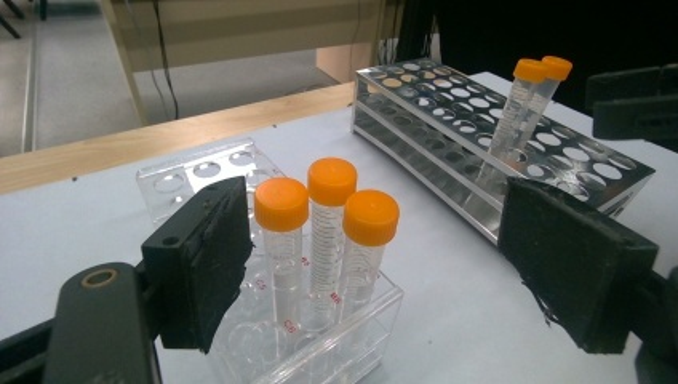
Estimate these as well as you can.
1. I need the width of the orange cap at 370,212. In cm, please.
2 centimeters
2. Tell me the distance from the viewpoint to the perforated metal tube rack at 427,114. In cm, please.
I'd say 29 centimeters.
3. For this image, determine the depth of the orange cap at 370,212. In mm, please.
127 millimeters, roughly.
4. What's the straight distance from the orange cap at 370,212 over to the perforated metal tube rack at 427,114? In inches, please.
Somewhere around 8 inches.
